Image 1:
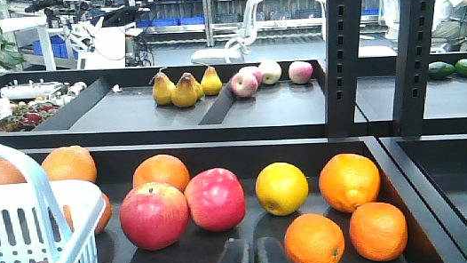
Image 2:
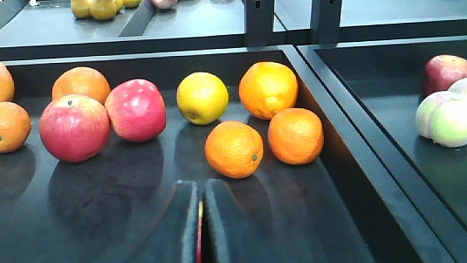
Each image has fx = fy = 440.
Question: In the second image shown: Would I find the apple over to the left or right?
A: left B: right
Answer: A

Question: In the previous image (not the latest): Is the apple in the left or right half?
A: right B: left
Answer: B

